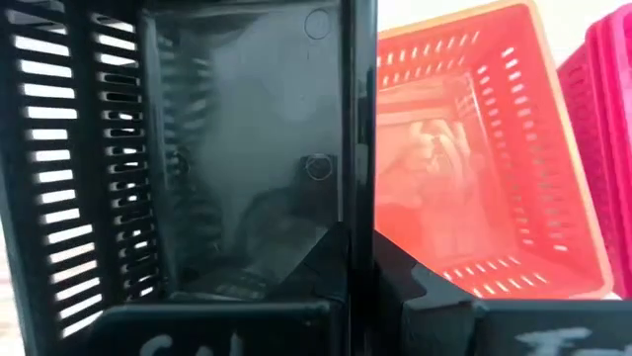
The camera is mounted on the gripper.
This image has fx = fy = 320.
[INFO] the point at (x=228, y=138) distance from viewpoint: 15.5 cm
[INFO] real distance the point at (x=253, y=68) to the point at (x=207, y=259): 9.8 cm
[INFO] nearer item, the point at (x=58, y=38) vs the point at (x=207, y=259): The point at (x=58, y=38)
[INFO] the point at (x=37, y=88) distance from viewpoint: 12.0 cm
[INFO] depth to the point at (x=239, y=94): 15.1 cm
